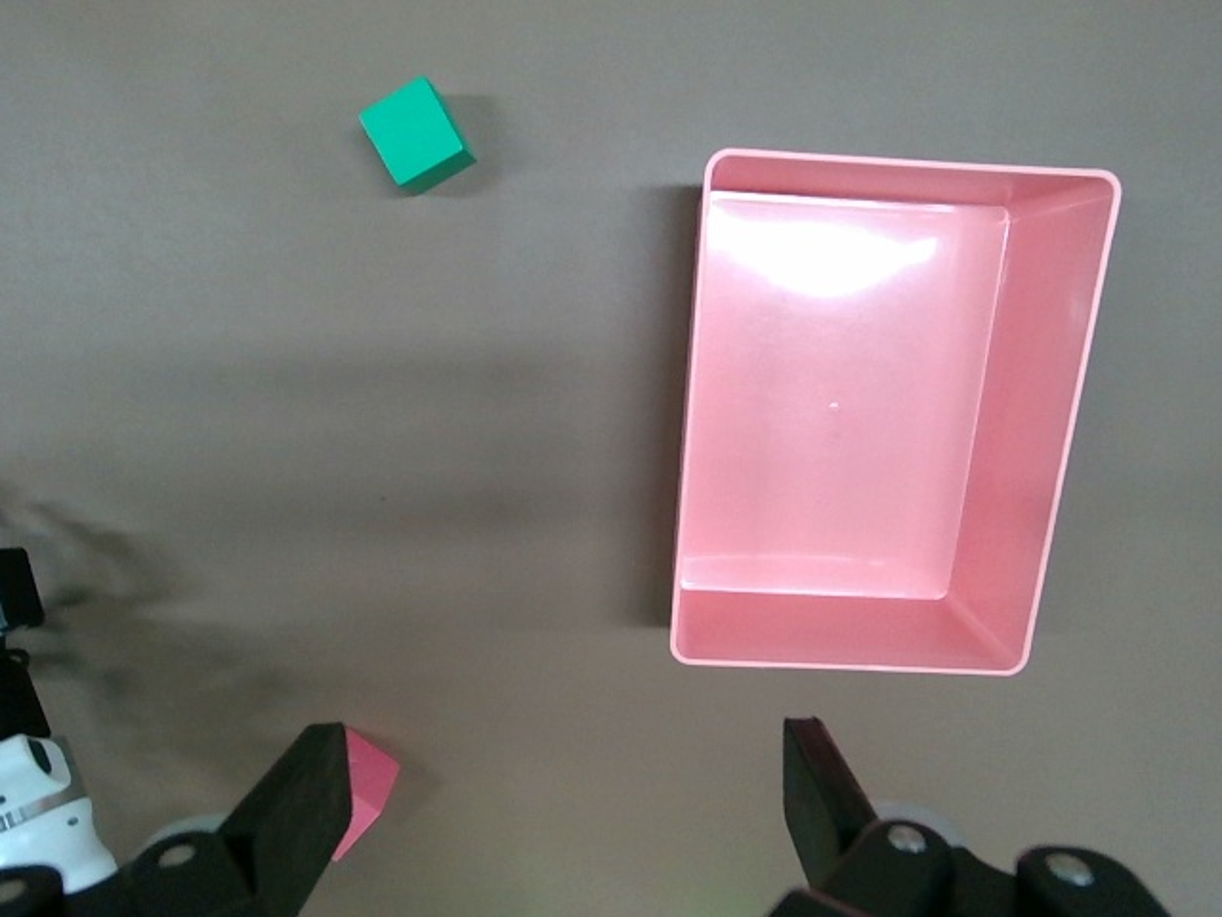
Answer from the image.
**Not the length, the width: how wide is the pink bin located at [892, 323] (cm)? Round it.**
Approximately 25 cm

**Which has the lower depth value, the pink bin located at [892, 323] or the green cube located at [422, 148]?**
The green cube

